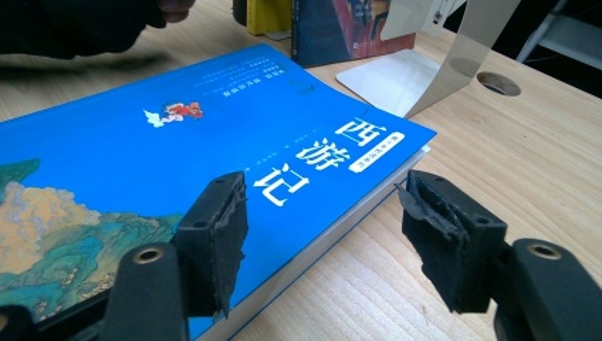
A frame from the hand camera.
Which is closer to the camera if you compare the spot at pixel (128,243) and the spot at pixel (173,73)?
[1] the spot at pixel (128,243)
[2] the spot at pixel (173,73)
[1] the spot at pixel (128,243)
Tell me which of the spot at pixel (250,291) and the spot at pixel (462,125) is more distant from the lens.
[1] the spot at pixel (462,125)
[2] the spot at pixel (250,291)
[1] the spot at pixel (462,125)
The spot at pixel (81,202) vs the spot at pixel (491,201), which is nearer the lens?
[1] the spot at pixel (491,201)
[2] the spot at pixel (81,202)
[2] the spot at pixel (81,202)
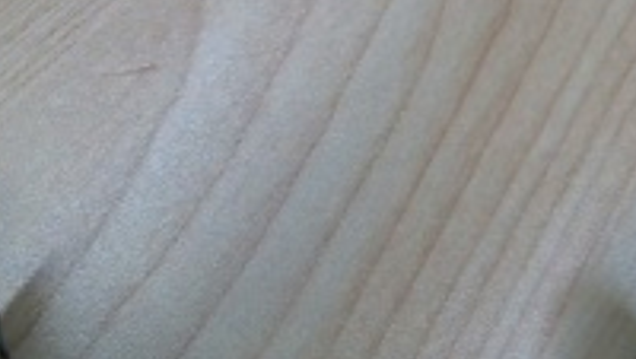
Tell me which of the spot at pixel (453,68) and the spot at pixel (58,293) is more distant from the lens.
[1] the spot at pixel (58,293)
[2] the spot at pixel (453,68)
[2] the spot at pixel (453,68)
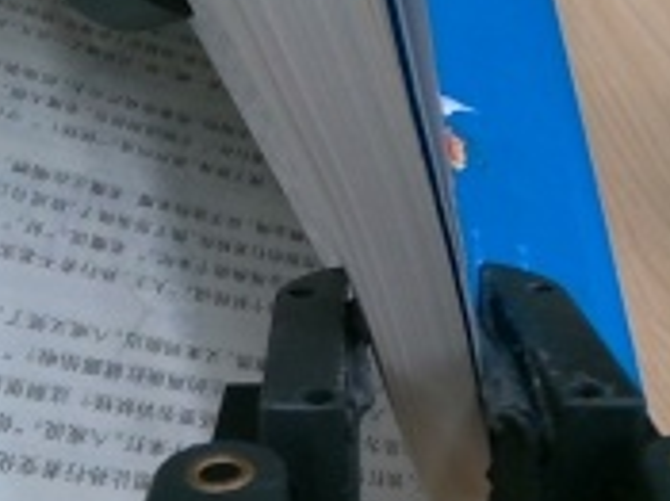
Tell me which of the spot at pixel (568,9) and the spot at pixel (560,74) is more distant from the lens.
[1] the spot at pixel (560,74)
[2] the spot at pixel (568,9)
[2] the spot at pixel (568,9)
